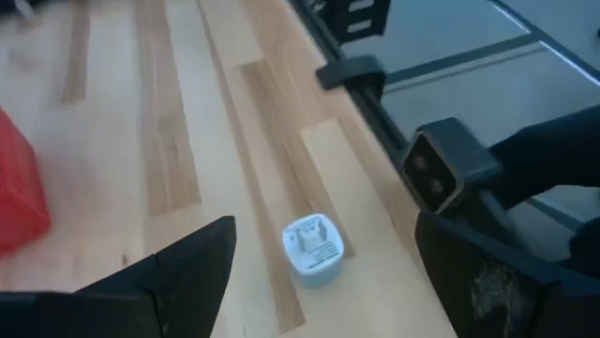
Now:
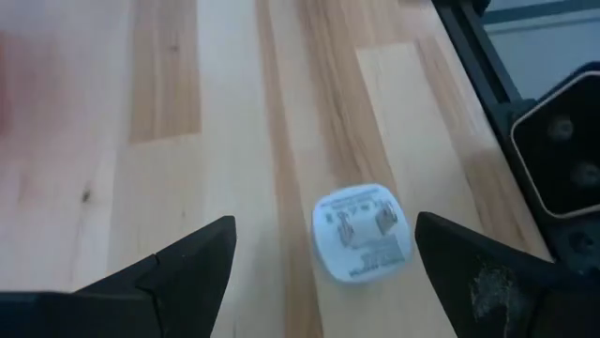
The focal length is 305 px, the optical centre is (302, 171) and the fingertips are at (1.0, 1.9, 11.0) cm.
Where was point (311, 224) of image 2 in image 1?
[283, 243]
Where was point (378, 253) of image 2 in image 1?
[323, 253]
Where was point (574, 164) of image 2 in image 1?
[430, 181]
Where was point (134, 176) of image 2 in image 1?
[158, 238]
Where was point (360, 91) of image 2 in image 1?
[306, 158]
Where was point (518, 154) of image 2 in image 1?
[409, 181]
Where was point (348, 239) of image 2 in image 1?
[305, 247]
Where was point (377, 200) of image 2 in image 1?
[318, 222]
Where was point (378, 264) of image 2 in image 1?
[324, 259]
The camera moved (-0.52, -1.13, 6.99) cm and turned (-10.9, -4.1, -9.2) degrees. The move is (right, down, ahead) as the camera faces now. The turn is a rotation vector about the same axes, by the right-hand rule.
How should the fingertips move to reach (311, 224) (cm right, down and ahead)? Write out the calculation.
Same point in image 1: (283, 243)
Lens distortion: small
Without the rotation = (283, 243) rotated by (10.9, 4.1, 9.2) degrees = (299, 182)
Disparity in y = 182 - 224 = -42 px
Pixels from centre = 182 - 171 = 11 px
Depth = (focal length · move down - pixels from centre · move ahead) / disparity = (305 · (-1.13) - 11 · 6.99) / (-42) = (-344.65 - 76.89) / (-42) = -421.54 / (-42) = 10.0 cm
Right of the camera = (x - centre x) · depth / focal length = (311 - 302) · 10.0 / 305 = 0.3 cm
Down from the camera = (y - centre y) · depth / focal length = (224 - 171) · 10.0 / 305 = 1.7 cm
From the fingertips = (right, down, depth) - fingertips = (0.3, 1.7, 10.0) - (1.0, 1.9, 11.0) = (-0.7, -0.2, -1.0) cm
Between the fingers? yes
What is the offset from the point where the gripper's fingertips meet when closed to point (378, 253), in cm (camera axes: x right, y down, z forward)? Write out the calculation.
Same point in image 1: (323, 253)
Lens distortion: small
Without the rotation = (323, 253) rotated by (10.9, 4.1, 9.2) degrees = (335, 198)
Disparity in y = 198 - 253 = -55 px
Pixels from centre = 198 - 171 = 27 px
Depth = (focal length · move down - pixels from centre · move ahead) / disparity = (305 · (-1.13) - 27 · 6.99) / (-55) = (-344.65 - 188.73) / (-55) = -533.38 / (-55) = 9.7 cm
Right of the camera = (x - centre x) · depth / focal length = (378 - 302) · 9.7 / 305 = 2.4 cm
Down from the camera = (y - centre y) · depth / focal length = (253 - 171) · 9.7 / 305 = 2.6 cm
From the fingertips = (right, down, depth) - fingertips = (2.4, 2.6, 9.7) - (1.0, 1.9, 11.0) = (1.4, 0.7, -1.3) cm
Between the fingers? yes
